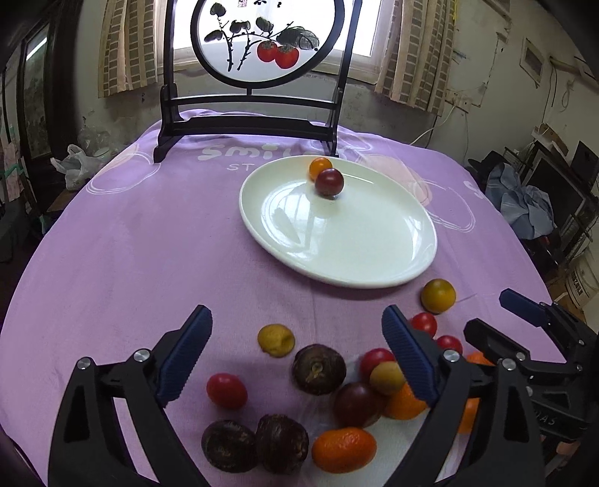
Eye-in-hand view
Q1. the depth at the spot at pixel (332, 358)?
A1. 15.7 cm

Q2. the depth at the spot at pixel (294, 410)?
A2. 14.4 cm

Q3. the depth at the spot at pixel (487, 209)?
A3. 39.0 cm

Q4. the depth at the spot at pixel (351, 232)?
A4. 28.3 cm

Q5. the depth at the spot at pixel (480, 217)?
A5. 35.9 cm

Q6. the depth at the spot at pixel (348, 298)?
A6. 22.0 cm

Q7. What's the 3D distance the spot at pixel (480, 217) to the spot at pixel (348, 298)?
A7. 37.3 cm

